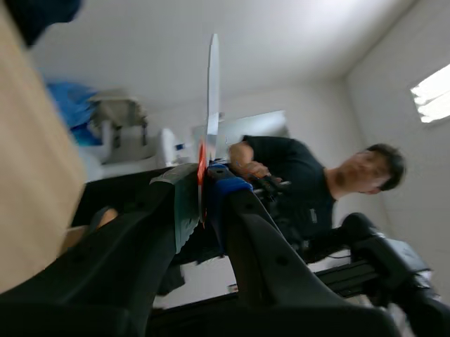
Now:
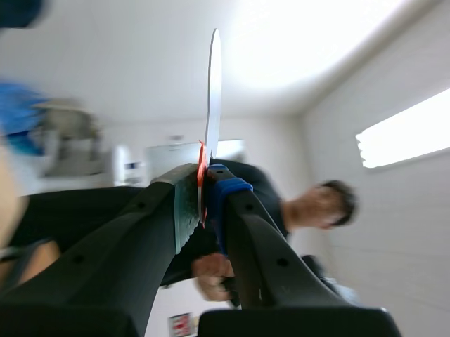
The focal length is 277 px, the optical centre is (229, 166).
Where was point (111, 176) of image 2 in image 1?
[162, 158]
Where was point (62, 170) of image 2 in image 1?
[118, 157]
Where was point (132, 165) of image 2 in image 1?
[180, 146]
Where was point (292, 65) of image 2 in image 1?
[329, 22]
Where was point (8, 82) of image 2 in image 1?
[64, 81]
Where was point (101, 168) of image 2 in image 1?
[152, 152]
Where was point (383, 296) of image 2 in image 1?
out of view
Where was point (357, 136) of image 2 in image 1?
[412, 90]
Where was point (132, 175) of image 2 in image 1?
[178, 156]
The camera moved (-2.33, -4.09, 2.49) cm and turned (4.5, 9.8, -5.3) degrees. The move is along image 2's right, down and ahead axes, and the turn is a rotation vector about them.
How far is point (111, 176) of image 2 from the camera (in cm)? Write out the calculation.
Match in image 1: (162, 158)
Lens distortion: small
Corrected for the turn = (162, 158) rotated by (-4.5, -9.8, 5.3) degrees = (109, 171)
Parallax in y = 171 - 176 = -5 px, too small to triangulate
Depth ≈ 205.8 cm
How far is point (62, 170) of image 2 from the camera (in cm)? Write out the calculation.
Match in image 1: (118, 157)
Lens distortion: small
Corrected for the turn = (118, 157) rotated by (-4.5, -9.8, 5.3) degrees = (59, 166)
Parallax in y = 166 - 170 = -4 px, too small to triangulate
Depth ≈ 230.4 cm
